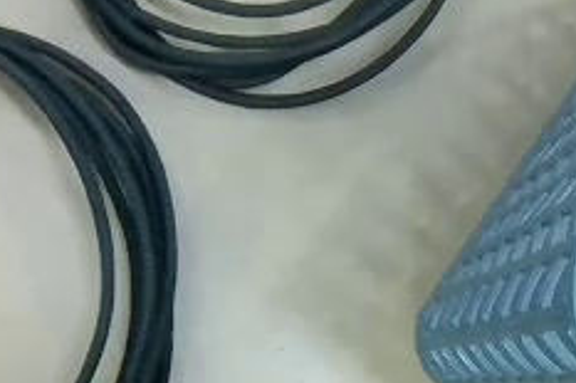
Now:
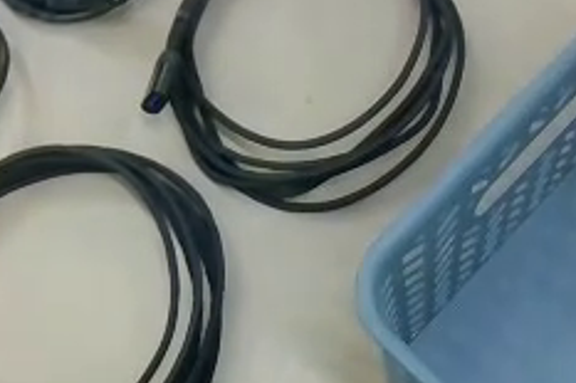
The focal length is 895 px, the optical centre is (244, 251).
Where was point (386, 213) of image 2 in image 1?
[385, 106]
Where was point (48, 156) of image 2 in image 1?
out of view
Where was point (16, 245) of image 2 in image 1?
out of view
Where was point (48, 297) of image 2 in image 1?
out of view
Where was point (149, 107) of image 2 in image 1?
out of view
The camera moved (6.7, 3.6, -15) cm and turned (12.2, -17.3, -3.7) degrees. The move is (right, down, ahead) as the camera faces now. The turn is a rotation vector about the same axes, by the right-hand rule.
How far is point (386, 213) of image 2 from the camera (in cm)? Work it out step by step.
Same point in image 1: (385, 106)
Lens distortion: small
Corrected for the turn = (385, 106) rotated by (-12.2, 17.3, 3.7) degrees = (687, 314)
Shift in x = 687 - 386 = 301 px
Pixels from centre = 687 - 244 = 443 px
Depth = (focal length * move right - pixels from centre * move ahead) / shift = (895 * 6.7 - 443 * (-15)) / 301 = (5996.5 - (-6645)) / 301 = 12641.5 / 301 = 42.0 cm
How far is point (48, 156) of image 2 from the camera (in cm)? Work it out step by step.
Same point in image 1: out of view, so can't triangulate
Depth ≈ 44.1 cm
